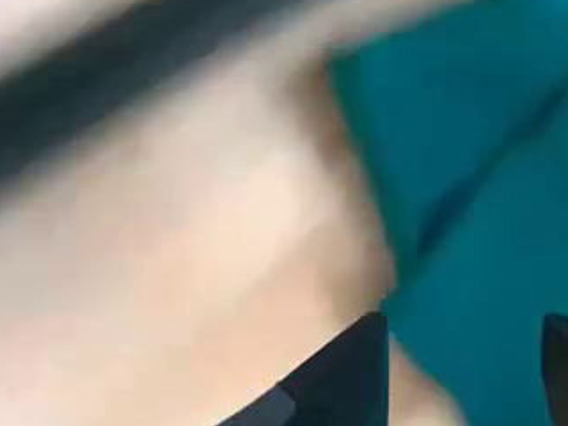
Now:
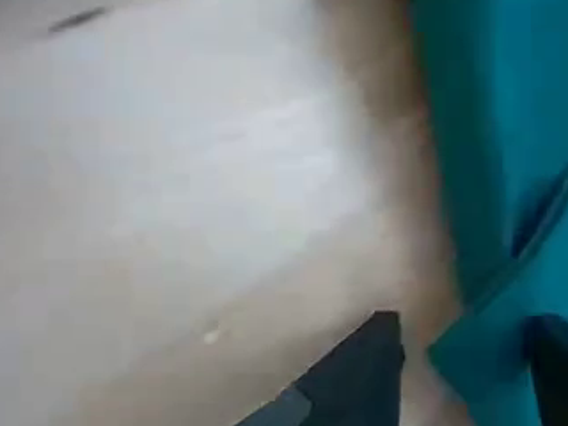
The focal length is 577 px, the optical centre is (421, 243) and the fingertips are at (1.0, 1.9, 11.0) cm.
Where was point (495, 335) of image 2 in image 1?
[427, 298]
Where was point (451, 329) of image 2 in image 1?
[390, 295]
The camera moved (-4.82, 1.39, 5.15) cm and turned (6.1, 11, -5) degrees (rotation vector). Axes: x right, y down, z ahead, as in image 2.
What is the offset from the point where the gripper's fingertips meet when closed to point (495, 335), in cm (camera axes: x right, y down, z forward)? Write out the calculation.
Same point in image 1: (427, 298)
Lens distortion: small
With the camera's turn undone = (427, 298) rotated by (-6.1, -11, 5) degrees = (306, 358)
Disparity in x = 306 − 495 = -189 px
Pixels from centre = 306 − 421 = -115 px
Depth = (focal length × move right − pixels from centre × move ahead) ÷ disparity = (577 × (-4.82) − (-115) × 5.15) ÷ (-189) = (-2781.14 − (-592.25)) ÷ (-189) = -2188.89 ÷ (-189) = 11.6 cm
Right of the camera = (x − centre x) × depth ÷ focal length = (495 − 421) × 11.6 ÷ 577 = 1.5 cm
Down from the camera = (y − centre y) × depth ÷ focal length = (335 − 243) × 11.6 ÷ 577 = 1.8 cm
From the fingertips = (right, down, depth) − fingertips = (1.5, 1.8, 11.6) − (1.0, 1.9, 11.0) = (0.5, -0.1, 0.6) cm
Is that point where the fingertips would close? maybe
